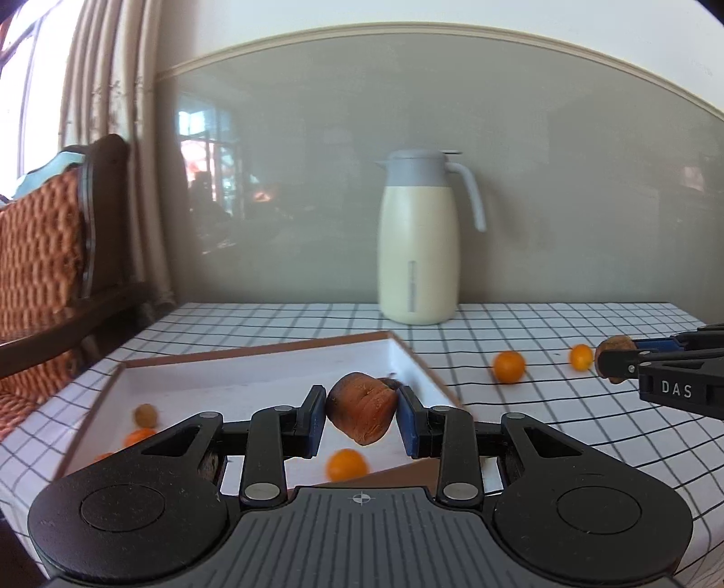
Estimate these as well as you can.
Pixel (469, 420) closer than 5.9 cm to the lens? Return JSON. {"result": false}
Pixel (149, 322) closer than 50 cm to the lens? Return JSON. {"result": false}
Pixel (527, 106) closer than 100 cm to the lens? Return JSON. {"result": true}
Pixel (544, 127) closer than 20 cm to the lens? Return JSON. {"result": false}
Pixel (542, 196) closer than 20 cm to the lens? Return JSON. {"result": false}
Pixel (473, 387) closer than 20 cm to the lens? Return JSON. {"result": false}
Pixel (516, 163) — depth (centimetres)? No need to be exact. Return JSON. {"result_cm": 56}
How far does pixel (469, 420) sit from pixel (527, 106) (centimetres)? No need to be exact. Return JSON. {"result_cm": 68}
